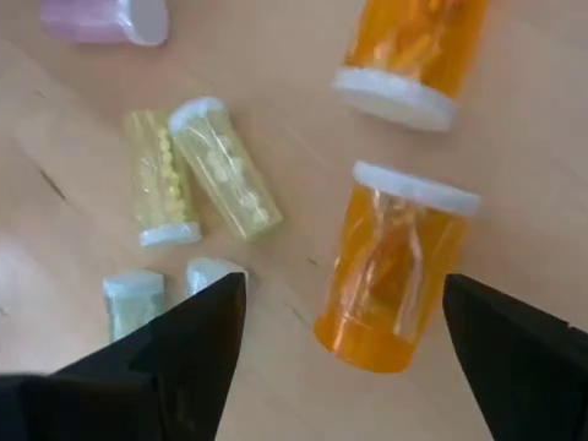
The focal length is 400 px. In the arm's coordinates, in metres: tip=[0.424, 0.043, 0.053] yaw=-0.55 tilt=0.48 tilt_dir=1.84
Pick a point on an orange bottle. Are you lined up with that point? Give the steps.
Orange bottle: pixel (395, 265)
Going straight down, the gripper lands at: (372, 274)
Gap right in the picture ≈ 0.008 m
Gap up in the picture ≈ 0.004 m
Picture right, in the arm's axes = (cos(yaw), sin(yaw)) = (cos(-0.55), sin(-0.55)) = (0.853, -0.523)
Picture up, in the arm's axes = (-sin(yaw), cos(yaw)) = (0.523, 0.853)
Move = gap right * picture right + gap up * picture up = 0.008 * (0.853, -0.523) + 0.004 * (0.523, 0.853) = (0.009, -0.001) m
Goal = tip + move = (0.424, 0.043) + (0.009, -0.001) = (0.433, 0.042) m
Length of the move = sqrt(0.009^2 + (-0.001)^2) = 0.009 m
Lined up (within 0.02 m)? 0.009 < 0.02, so yes
